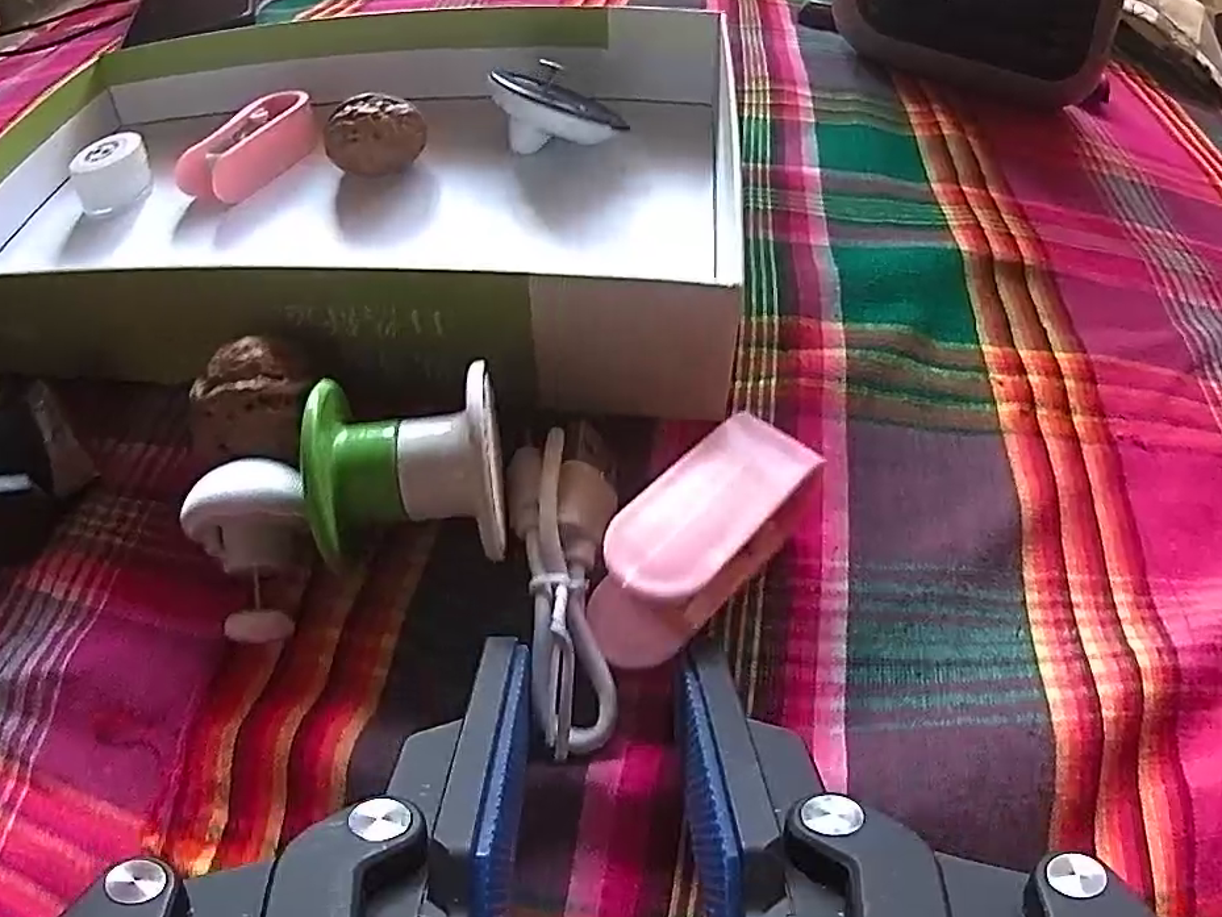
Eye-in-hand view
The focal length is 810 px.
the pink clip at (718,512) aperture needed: 2.1 centimetres
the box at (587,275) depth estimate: 13.8 centimetres
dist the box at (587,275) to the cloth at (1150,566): 12.8 centimetres
